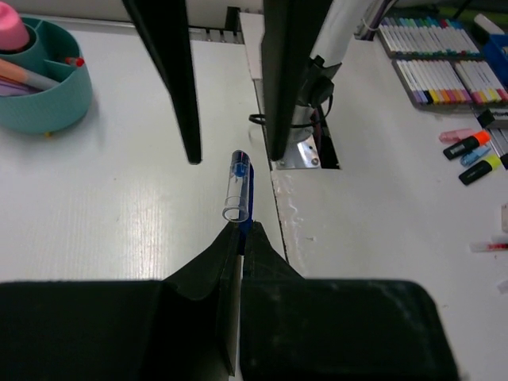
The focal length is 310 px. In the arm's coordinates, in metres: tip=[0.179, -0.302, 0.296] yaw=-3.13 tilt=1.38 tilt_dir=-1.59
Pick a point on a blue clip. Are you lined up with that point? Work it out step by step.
Blue clip: pixel (252, 190)
Where the gripper would land if lowered straight down: (242, 229)
Error right in the picture ≈ 0.002 m
Error up in the picture ≈ 0.014 m
Picture right, in the arm's axes = (cos(yaw), sin(yaw)) = (cos(-3.13), sin(-3.13)) = (-1.000, -0.012)
Picture up, in the arm's axes = (-sin(yaw), cos(yaw)) = (0.012, -1.000)
Move = error right · picture right + error up · picture up = 0.002 · (-1.000, -0.012) + 0.014 · (0.012, -1.000) = (-0.002, -0.014) m
Goal = tip + move = (0.179, -0.302) + (-0.002, -0.014) = (0.177, -0.316) m
Length of the move = √((-0.002)² + (-0.014)²) = 0.014 m
Lined up (within 0.02 m)? 0.014 < 0.02, so yes
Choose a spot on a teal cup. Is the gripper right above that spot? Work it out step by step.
Teal cup: pixel (48, 95)
Where the gripper would land if lowered straight down: (242, 229)
Error right in the picture ≈ -0.234 m
Error up in the picture ≈ 0.243 m
Picture right, in the arm's axes = (cos(yaw), sin(yaw)) = (cos(-3.13), sin(-3.13)) = (-1.000, -0.012)
Picture up, in the arm's axes = (-sin(yaw), cos(yaw)) = (0.012, -1.000)
Move = error right · picture right + error up · picture up = -0.234 · (-1.000, -0.012) + 0.243 · (0.012, -1.000) = (0.237, -0.240) m
Goal = tip + move = (0.179, -0.302) + (0.237, -0.240) = (0.416, -0.542) m
Length of the move = √(0.237² + (-0.240)²) = 0.337 m
Lined up (within 0.02 m)? 0.337 ≥ 0.02, so no
